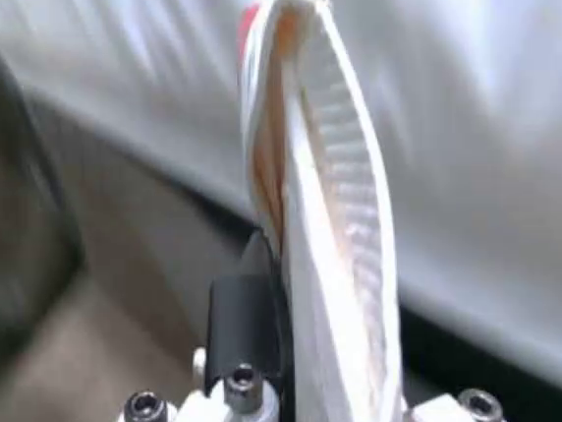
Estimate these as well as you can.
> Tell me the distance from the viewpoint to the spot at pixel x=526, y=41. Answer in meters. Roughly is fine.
Maybe 0.25 m.
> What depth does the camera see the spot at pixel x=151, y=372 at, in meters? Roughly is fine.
About 0.65 m.
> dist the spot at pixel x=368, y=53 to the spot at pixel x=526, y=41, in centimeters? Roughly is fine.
The distance is about 8 cm.
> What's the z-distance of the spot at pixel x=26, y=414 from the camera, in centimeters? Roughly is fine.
The camera is 58 cm from the spot at pixel x=26, y=414.
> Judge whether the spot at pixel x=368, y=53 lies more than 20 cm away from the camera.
yep
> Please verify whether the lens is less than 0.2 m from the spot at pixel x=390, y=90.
nope
